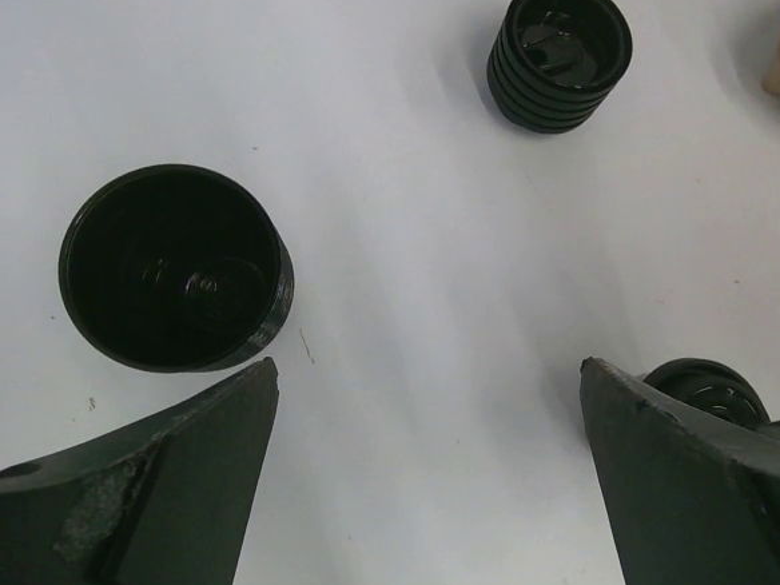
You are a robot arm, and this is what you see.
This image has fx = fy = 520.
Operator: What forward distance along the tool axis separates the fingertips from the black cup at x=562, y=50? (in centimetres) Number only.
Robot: 29.3
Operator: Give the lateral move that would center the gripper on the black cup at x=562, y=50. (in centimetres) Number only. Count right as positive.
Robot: +9.6
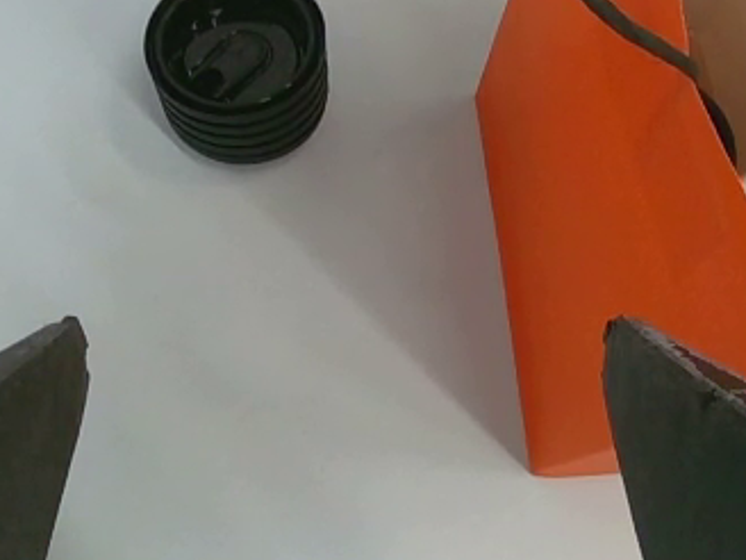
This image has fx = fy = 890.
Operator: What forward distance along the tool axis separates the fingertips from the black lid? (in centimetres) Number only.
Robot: 29.5
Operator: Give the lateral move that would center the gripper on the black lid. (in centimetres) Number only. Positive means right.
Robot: -5.8
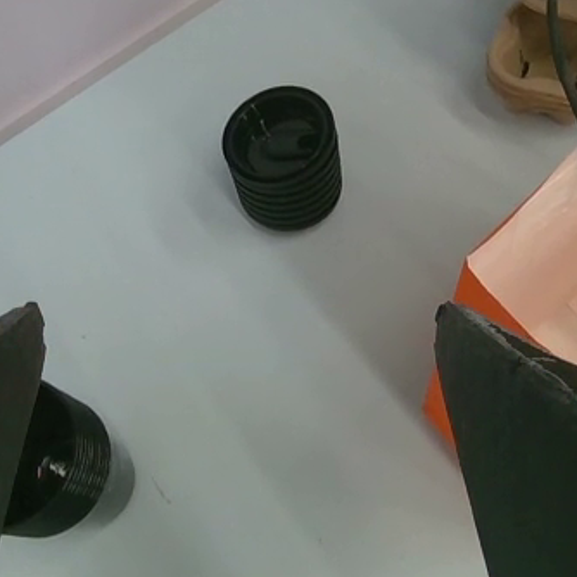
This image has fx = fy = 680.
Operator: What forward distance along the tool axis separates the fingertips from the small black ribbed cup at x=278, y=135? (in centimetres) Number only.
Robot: 33.3
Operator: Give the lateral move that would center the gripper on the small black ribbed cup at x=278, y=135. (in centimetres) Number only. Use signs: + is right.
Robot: +3.1
